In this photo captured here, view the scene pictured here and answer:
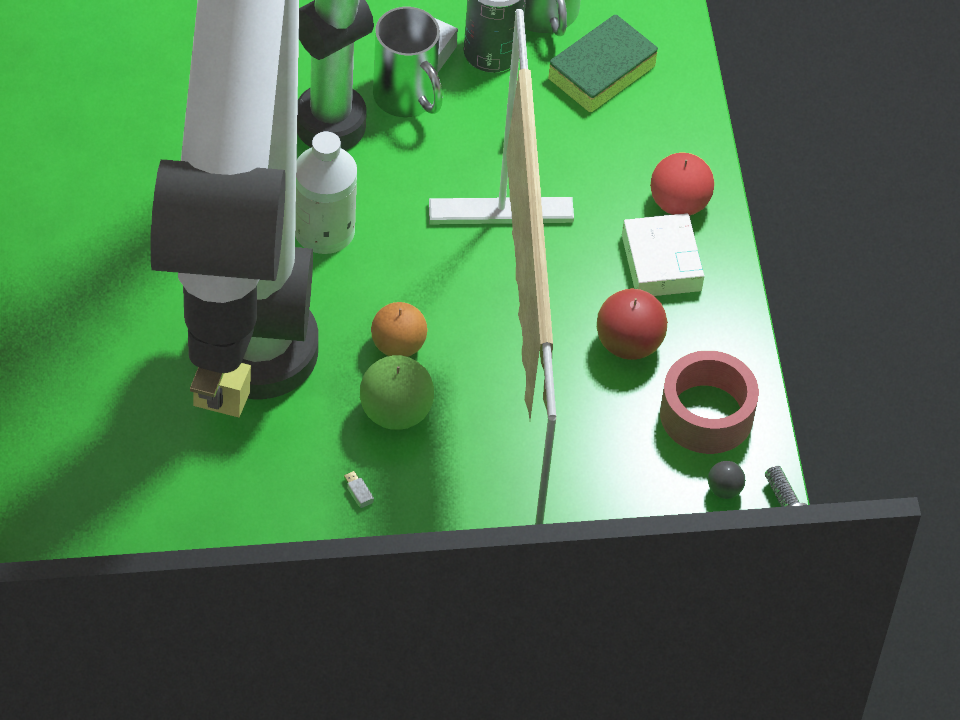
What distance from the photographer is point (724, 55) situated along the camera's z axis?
4.724 metres

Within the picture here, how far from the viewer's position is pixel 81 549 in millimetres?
3475

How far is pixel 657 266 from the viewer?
3689 millimetres

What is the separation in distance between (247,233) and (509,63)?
1.018 metres

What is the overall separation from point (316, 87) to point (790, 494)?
2.299 feet

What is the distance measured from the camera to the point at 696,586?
316.5cm

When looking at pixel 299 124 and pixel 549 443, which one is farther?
pixel 299 124

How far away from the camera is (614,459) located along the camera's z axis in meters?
3.574

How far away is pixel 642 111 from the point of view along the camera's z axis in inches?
151.64

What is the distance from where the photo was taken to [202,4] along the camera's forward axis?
2963 millimetres

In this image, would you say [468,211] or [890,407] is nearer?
[468,211]

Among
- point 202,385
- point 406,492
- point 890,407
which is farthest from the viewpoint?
point 890,407

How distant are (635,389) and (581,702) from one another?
43.7cm

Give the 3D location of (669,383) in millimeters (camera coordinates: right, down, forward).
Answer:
(200, 25, 3575)

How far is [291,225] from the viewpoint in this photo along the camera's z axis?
11.260ft

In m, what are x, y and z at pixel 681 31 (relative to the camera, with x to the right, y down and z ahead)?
(0.234, -0.381, 3.924)

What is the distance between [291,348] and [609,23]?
0.589m
